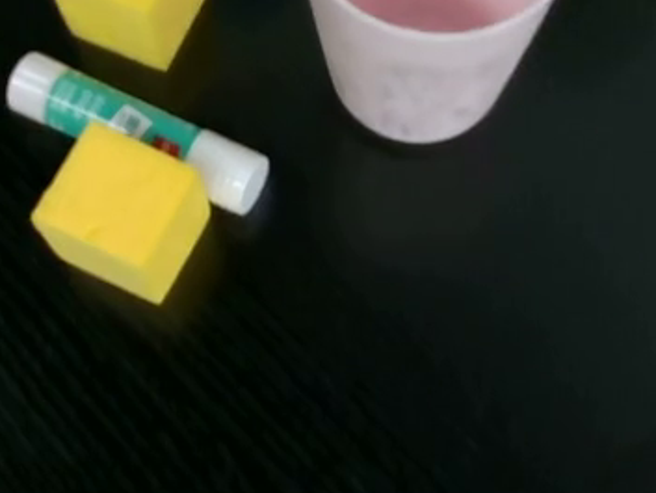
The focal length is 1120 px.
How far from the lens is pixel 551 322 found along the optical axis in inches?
14.20

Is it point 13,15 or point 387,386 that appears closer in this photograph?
point 387,386

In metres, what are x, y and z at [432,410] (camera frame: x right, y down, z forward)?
(0.033, 0.052, 0.352)

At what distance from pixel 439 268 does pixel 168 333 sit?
9.0 cm

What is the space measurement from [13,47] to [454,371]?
0.188m

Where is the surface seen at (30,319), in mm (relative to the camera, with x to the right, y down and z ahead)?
(-94, 23, 362)

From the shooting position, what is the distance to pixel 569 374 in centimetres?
35.5

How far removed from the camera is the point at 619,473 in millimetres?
344

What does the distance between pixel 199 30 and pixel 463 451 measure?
0.570 feet

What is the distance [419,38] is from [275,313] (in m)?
0.103

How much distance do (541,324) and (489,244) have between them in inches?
1.26

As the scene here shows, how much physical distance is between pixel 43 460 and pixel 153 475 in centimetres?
3.3

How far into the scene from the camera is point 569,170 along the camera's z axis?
1.249 ft

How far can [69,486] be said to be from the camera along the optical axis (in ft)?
1.127

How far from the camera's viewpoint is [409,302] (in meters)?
0.364

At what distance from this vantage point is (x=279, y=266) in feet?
1.208

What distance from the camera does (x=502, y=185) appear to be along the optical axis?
0.379 meters

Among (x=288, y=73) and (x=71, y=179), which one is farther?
(x=288, y=73)

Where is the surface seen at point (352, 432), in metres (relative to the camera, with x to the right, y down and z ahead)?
(0.007, 0.058, 0.349)

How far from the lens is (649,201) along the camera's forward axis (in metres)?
0.376

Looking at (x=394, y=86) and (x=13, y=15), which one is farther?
(x=13, y=15)
